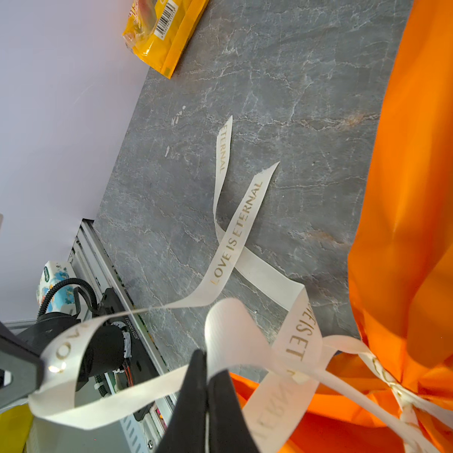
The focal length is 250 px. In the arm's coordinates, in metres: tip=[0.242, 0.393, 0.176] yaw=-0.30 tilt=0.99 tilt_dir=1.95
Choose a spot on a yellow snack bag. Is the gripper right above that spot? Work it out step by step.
Yellow snack bag: pixel (155, 41)
Going straight down, the gripper lands at: (341, 319)
Gap right in the image ≈ -0.200 m
Gap up in the image ≈ 0.365 m
Image right, in the arm's axes = (cos(yaw), sin(yaw)) = (cos(-0.30), sin(-0.30)) = (0.955, -0.296)
Image up, in the arm's axes = (-sin(yaw), cos(yaw)) = (0.296, 0.955)
Move = gap right × image right + gap up × image up = -0.200 × (0.955, -0.296) + 0.365 × (0.296, 0.955) = (-0.083, 0.408) m
Target = tip + move = (0.242, 0.393) + (-0.083, 0.408) = (0.159, 0.801) m
Distance to move = √((-0.083)² + 0.408²) = 0.416 m
Lined up (within 0.02 m)? 0.416 ≥ 0.02, so no
